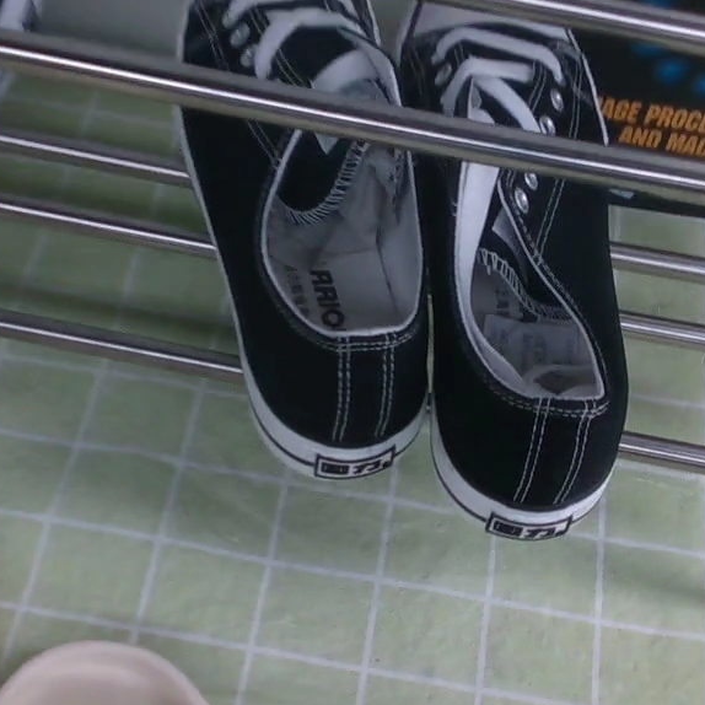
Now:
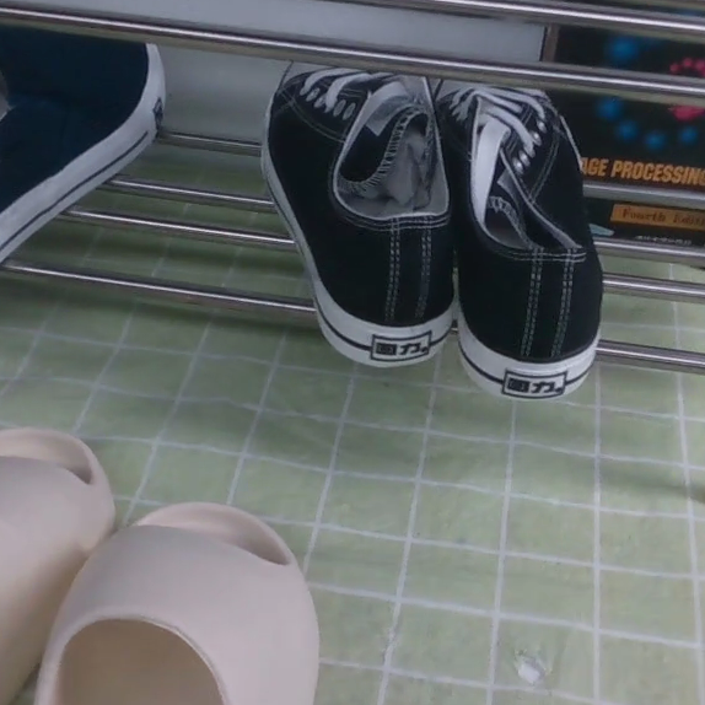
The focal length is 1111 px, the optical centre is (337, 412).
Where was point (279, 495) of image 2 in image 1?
[202, 601]
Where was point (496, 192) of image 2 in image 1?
[489, 245]
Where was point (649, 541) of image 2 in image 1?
[657, 671]
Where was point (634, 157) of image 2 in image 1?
[676, 103]
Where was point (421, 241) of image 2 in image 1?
[381, 361]
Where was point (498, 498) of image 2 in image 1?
[474, 604]
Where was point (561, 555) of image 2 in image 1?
[549, 694]
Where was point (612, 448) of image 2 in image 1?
[620, 528]
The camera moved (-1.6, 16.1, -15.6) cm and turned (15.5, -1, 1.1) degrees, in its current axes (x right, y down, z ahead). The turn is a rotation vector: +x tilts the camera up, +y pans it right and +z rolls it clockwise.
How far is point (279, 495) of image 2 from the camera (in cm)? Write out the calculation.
In image 1: (202, 601)
Lens distortion: small
With the camera's turn undone = (202, 601) rotated by (-15.5, 1, -1.1) degrees = (218, 936)
Parallax in y = 936 − 495 = 441 px
Pixels from centre = 936 − 412 = 524 px
Depth = (focal length × move down − pixels from centre × move ahead) / parallax = (1111 × 16.1 − 524 × (-15.6)) / 441 = (17887.1 − (-8174.4)) / 441 = 26061.5 / 441 = 59.1 cm
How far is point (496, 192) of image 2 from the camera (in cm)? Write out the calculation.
In image 1: (489, 245)
Lens distortion: small
With the camera's turn undone = (489, 245) rotated by (-15.5, 1, -1.1) degrees = (508, 544)
Parallax in y = 544 − 192 = 352 px
Pixels from centre = 544 − 412 = 132 px
Depth = (focal length × move down − pixels from centre × move ahead) / parallax = (1111 × 16.1 − 132 × (-15.6)) / 352 = (17887.1 − (-2059.2)) / 352 = 19946.3 / 352 = 56.7 cm
